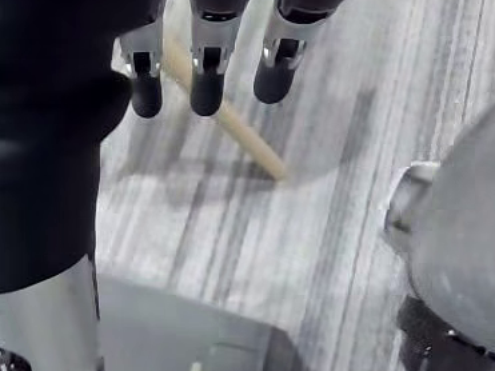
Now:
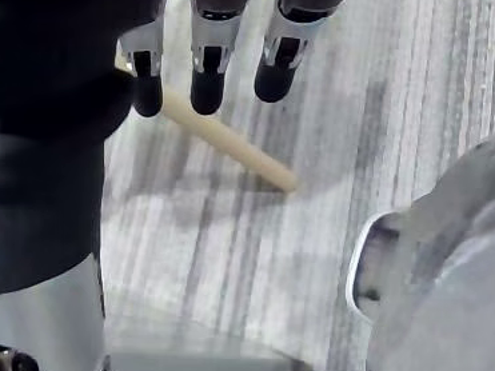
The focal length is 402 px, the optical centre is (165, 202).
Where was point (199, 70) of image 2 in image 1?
on the gripper
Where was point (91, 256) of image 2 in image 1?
on the gripper
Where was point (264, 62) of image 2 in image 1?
on the gripper
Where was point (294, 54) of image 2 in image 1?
on the gripper
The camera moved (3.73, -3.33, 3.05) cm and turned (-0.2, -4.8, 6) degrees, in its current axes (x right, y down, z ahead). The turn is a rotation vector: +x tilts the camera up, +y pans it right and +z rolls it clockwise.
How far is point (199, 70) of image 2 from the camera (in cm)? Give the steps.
Match in image 1: it moves with the camera, so can't triangulate
Estimated depth ≈ 16.4 cm
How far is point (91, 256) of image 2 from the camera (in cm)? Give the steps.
Match in image 1: it moves with the camera, so can't triangulate
Estimated depth ≈ 6.9 cm
